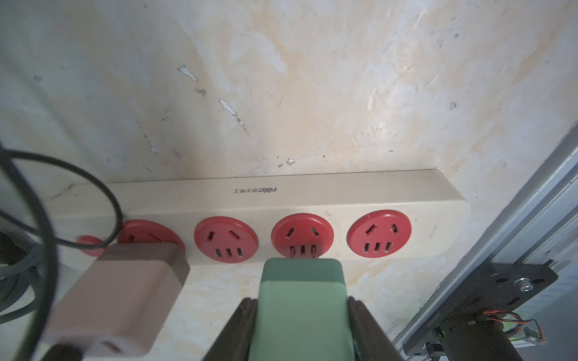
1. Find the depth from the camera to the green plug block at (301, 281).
Approx. 3 in
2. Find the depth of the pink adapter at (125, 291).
Approx. 3 in
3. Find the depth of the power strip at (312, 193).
Approx. 4 in
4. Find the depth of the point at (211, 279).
Approx. 8 in
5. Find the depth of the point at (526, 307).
Approx. 8 in
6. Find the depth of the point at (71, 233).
Approx. 4 in
